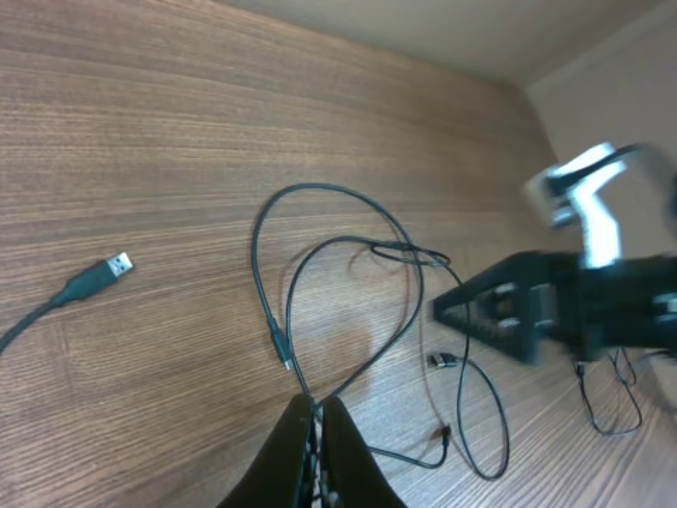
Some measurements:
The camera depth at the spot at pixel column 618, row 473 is 62.6 cm.
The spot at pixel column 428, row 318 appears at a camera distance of 47.9 cm.
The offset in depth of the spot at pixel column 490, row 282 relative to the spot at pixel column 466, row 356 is -20.5 cm.
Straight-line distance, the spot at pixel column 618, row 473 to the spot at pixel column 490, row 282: 51.9 cm.
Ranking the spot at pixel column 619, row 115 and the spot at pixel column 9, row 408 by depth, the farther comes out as the spot at pixel column 619, row 115.
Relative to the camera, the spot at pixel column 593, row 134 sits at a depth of 89.4 cm.
